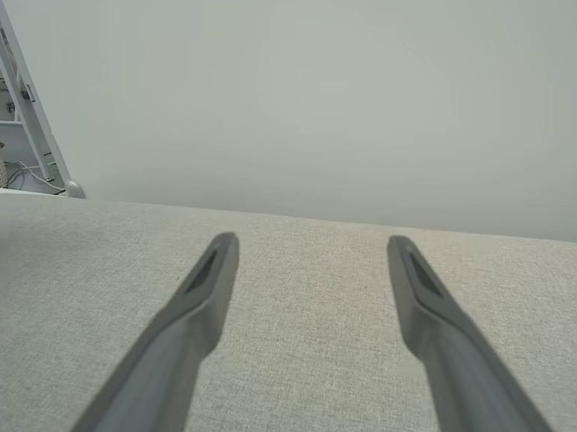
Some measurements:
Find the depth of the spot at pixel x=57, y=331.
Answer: I'd estimate 11.4 inches.
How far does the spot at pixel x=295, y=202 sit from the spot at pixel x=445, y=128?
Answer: Looks like 10.6 inches.
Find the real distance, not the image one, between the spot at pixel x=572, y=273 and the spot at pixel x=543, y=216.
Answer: They're about 8.5 inches apart.
